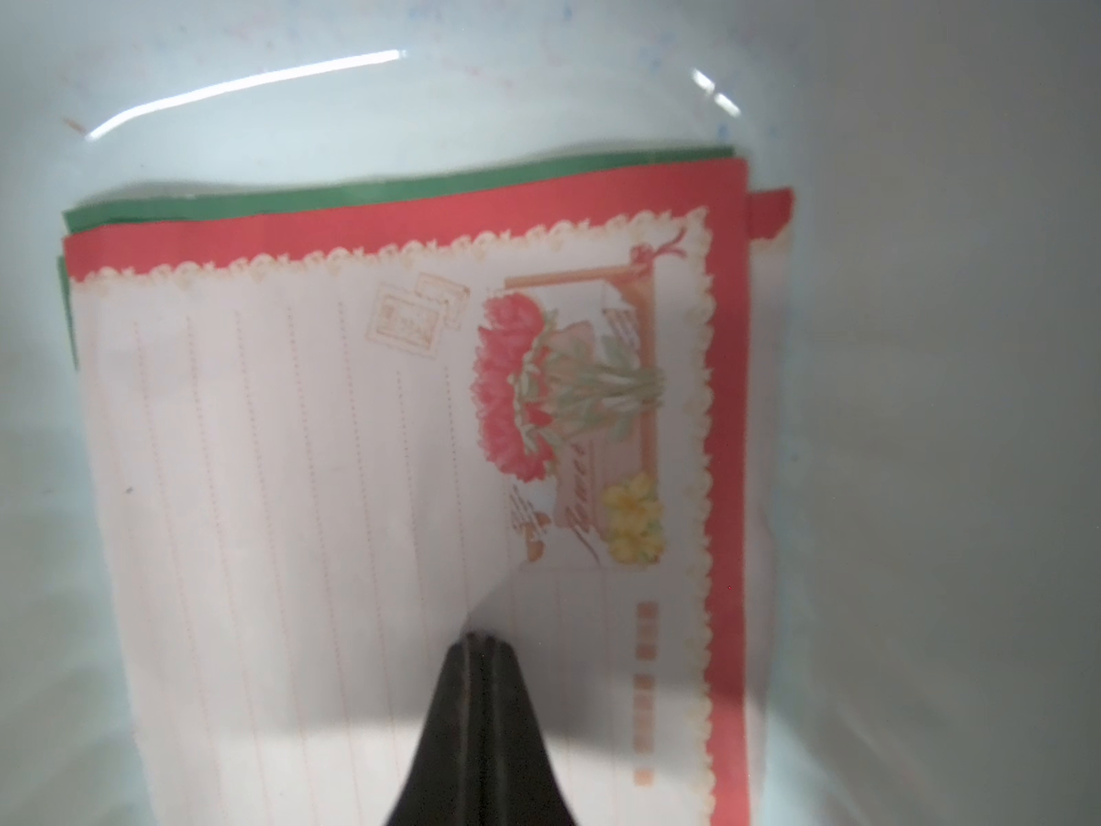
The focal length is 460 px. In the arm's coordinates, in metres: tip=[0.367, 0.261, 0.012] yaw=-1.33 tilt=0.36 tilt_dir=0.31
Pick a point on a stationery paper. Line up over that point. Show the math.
Stationery paper: at (417, 422)
Where the gripper would land: (489, 667)
Error right in the picture: about -0.014 m
Error up in the picture: about 0.049 m
Picture right, in the arm's axes = (cos(yaw), sin(yaw)) = (cos(-1.33), sin(-1.33)) = (0.238, -0.971)
Picture up, in the arm's axes = (-sin(yaw), cos(yaw)) = (0.971, 0.238)
Move = error right * picture right + error up * picture up = -0.014 * (0.238, -0.971) + 0.049 * (0.971, 0.238) = (0.044, 0.025) m
Target = tip + move = (0.367, 0.261) + (0.044, 0.025) = (0.411, 0.286) m
Length of the move = sqrt(0.044^2 + 0.025^2) = 0.051 m
Lined up before moving (within 0.02 m)? 0.051 >= 0.02, so no
